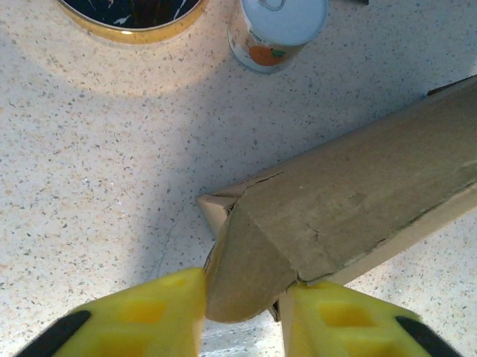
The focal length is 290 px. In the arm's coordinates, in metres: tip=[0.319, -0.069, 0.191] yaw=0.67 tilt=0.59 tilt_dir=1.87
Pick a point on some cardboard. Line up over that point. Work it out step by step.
Cardboard: at (335, 223)
Spot straight below the gripper: (242, 284)
Offset right in the image ~ 0.028 m
Offset up in the image ~ 0.020 m
Image right, in the arm's axes = (cos(yaw), sin(yaw)) = (cos(0.67), sin(0.67)) = (0.784, 0.621)
Image up, in the arm's axes = (-sin(yaw), cos(yaw)) = (-0.621, 0.784)
Move = offset right * image right + offset up * image up = 0.028 * (0.784, 0.621) + 0.020 * (-0.621, 0.784) = (0.010, 0.033) m
Goal = tip + move = (0.319, -0.069) + (0.010, 0.033) = (0.329, -0.036) m
Length of the move = sqrt(0.010**2 + 0.033**2) = 0.034 m
Already lined up (within 0.02 m)? 0.034 >= 0.02, so no
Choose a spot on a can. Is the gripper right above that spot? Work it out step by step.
Can: at (269, 31)
Spot straight below the gripper: (242, 284)
Offset right in the image ~ 0.049 m
Offset up in the image ~ 0.160 m
Image right, in the arm's axes = (cos(yaw), sin(yaw)) = (cos(0.67), sin(0.67)) = (0.784, 0.621)
Image up, in the arm's axes = (-sin(yaw), cos(yaw)) = (-0.621, 0.784)
Move = offset right * image right + offset up * image up = 0.049 * (0.784, 0.621) + 0.160 * (-0.621, 0.784) = (-0.061, 0.156) m
Goal = tip + move = (0.319, -0.069) + (-0.061, 0.156) = (0.258, 0.087) m
Length of the move = sqrt((-0.061)**2 + 0.156**2) = 0.168 m
Lined up (within 0.02 m)? 0.168 >= 0.02, so no
